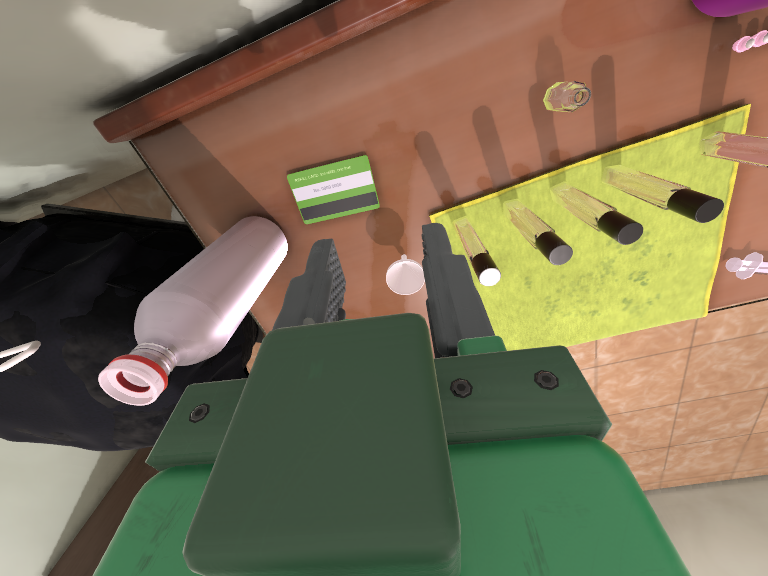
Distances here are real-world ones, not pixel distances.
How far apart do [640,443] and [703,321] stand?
88.8 centimetres

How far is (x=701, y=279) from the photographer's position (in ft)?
1.195

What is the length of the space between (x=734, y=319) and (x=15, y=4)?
202.9cm

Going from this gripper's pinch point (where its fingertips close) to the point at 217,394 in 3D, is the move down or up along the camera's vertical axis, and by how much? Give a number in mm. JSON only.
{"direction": "down", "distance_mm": 43}

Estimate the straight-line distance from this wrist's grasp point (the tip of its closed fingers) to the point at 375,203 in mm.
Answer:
185

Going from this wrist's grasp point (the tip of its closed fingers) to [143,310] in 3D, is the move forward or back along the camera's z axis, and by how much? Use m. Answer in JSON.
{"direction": "forward", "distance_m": 0.045}

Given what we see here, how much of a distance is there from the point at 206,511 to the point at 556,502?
0.164 feet

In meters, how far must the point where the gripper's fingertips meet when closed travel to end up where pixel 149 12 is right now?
0.183

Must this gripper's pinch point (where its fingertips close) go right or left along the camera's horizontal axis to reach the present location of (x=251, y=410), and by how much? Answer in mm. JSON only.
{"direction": "left", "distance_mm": 18}

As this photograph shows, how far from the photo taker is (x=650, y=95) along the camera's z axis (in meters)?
0.276

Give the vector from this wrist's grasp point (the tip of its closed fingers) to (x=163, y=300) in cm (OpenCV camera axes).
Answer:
(-14.3, 2.5, 4.5)

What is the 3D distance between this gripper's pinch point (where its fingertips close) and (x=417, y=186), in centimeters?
19.0

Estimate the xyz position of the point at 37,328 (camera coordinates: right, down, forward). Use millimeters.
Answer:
(-504, 59, 450)

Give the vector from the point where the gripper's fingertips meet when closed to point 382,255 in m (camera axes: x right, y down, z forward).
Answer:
(0.000, -0.022, 0.207)

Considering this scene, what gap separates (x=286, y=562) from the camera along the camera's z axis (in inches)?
1.28

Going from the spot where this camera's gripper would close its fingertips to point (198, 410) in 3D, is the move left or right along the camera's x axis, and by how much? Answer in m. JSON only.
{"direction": "left", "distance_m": 0.042}

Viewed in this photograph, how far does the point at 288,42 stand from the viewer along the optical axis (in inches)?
9.16

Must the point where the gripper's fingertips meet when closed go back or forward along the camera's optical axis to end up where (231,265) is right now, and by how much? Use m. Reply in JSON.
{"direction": "forward", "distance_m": 0.095}

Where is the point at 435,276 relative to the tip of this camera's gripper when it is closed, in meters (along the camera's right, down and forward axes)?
(0.020, 0.013, -0.043)

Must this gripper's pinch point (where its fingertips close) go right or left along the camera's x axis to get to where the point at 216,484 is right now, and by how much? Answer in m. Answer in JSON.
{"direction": "left", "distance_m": 0.020}
